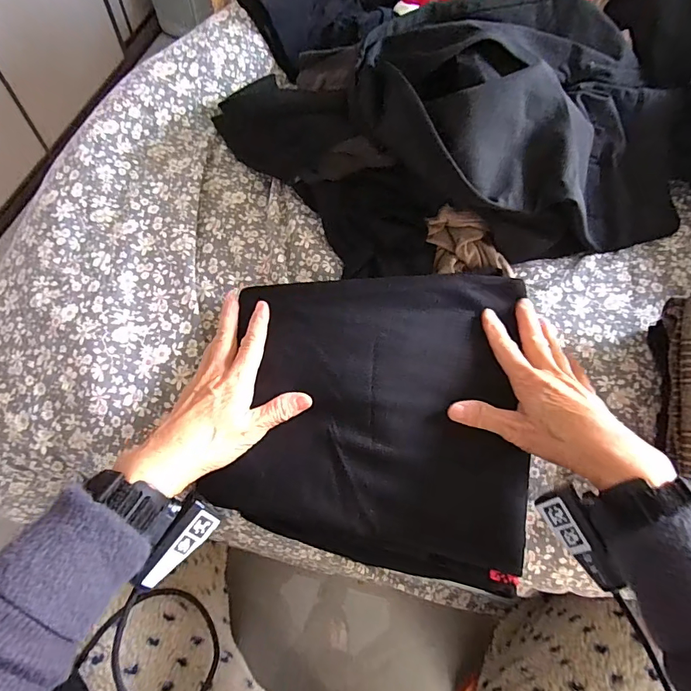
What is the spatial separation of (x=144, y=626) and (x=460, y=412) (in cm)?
33.0

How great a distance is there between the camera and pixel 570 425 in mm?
312

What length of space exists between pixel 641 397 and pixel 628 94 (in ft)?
1.063

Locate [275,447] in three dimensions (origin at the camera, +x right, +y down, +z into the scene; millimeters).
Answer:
(-58, 85, 368)

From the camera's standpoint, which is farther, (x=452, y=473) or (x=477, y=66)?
(x=477, y=66)

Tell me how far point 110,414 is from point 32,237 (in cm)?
21.6

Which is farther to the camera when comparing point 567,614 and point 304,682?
point 304,682

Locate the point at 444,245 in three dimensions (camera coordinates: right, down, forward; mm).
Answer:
(101, -103, 453)

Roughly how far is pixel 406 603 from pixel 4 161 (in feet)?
5.288

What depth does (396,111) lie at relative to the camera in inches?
15.72

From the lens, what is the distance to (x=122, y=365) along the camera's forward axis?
0.400 metres

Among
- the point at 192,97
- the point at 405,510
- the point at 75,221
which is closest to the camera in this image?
the point at 405,510

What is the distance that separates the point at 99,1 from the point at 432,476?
1807 mm

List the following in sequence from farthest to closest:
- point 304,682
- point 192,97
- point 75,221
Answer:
point 304,682 > point 192,97 > point 75,221

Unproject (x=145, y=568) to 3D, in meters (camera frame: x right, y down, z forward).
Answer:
(-0.142, 0.158, 0.312)

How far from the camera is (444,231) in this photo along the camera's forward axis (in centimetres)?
45.0

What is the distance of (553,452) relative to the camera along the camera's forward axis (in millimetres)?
321

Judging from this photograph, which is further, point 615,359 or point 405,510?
point 615,359

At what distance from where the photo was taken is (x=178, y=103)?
20.87 inches

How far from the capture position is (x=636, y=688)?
1.191 ft

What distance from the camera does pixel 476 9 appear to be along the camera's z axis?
0.471 metres

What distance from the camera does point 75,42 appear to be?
55.30 inches

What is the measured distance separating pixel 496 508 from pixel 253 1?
2.126 ft
